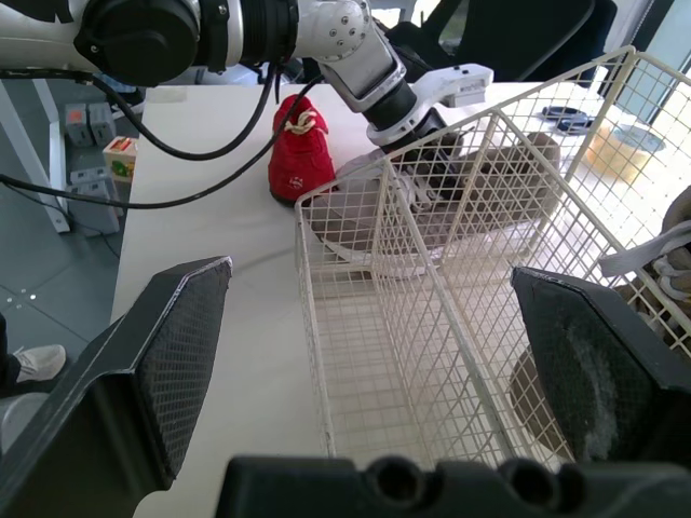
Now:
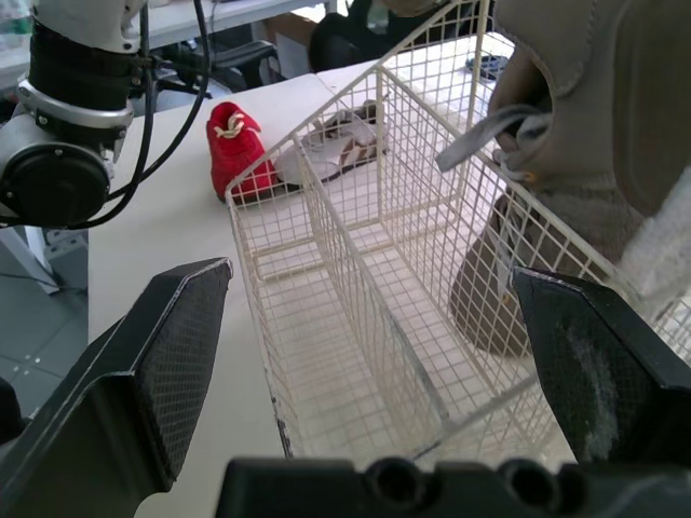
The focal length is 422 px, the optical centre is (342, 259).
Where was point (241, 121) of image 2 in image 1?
[313, 119]
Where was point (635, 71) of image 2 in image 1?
out of view
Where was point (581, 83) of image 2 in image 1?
out of view
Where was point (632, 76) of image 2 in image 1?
out of view
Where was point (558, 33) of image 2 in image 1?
out of view
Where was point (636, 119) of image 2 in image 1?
out of view
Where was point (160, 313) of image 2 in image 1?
on the gripper
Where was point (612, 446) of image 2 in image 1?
on the gripper
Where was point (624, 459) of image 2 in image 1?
on the gripper
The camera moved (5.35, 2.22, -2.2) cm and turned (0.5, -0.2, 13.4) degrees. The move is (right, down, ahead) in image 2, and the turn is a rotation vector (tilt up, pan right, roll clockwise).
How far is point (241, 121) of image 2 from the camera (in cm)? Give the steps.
Same point in image 1: (313, 119)
Lens distortion: small
Without the rotation = (313, 119) rotated by (-0.5, 0.2, -13.4) degrees = (283, 133)
Shift in x = 283 - 241 = 42 px
Pixels from centre = 283 - 342 = -59 px
Depth = (focal length · move right - pixels from centre · move ahead) / shift = (422 · 5.35 - (-59) · (-2.2)) / 42 = (2257.7 - 129.8) / 42 = 2127.9 / 42 = 50.7 cm
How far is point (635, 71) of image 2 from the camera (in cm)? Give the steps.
Same point in image 1: out of view, so can't triangulate
Estimated depth ≈ 11.5 cm
